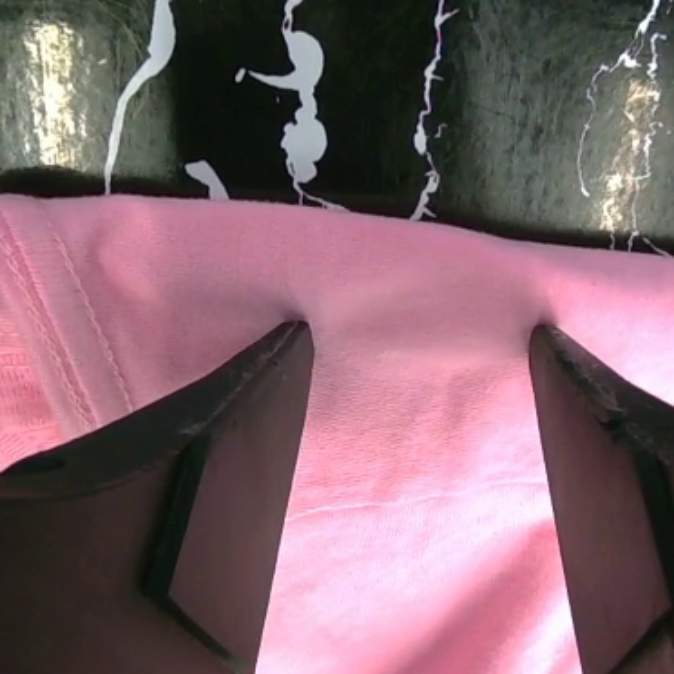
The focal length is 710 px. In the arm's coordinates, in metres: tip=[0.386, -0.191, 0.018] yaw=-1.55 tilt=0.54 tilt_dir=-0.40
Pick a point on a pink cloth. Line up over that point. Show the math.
Pink cloth: pixel (419, 575)
Going straight down, the gripper lands at: (411, 337)
Gap right in the image: about 0.003 m
Gap up in the image: about -0.069 m
Image right, in the arm's axes = (cos(yaw), sin(yaw)) = (cos(-1.55), sin(-1.55)) = (0.021, -1.000)
Image up, in the arm's axes = (-sin(yaw), cos(yaw)) = (1.000, 0.021)
Move = gap right * image right + gap up * image up = 0.003 * (0.021, -1.000) + (-0.069) * (1.000, 0.021) = (-0.069, -0.004) m
Goal = tip + move = (0.386, -0.191) + (-0.069, -0.004) = (0.317, -0.195) m
Length of the move = sqrt((-0.069)^2 + (-0.004)^2) = 0.069 m
Lined up already (within 0.02 m)? 0.069 >= 0.02, so no
